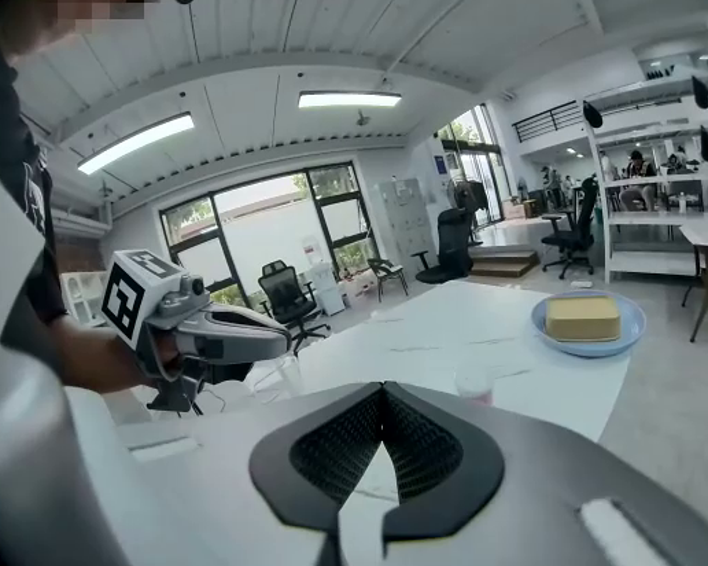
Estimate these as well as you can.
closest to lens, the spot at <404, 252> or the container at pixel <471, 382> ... The container at pixel <471, 382>.
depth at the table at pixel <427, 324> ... 0.6 metres.
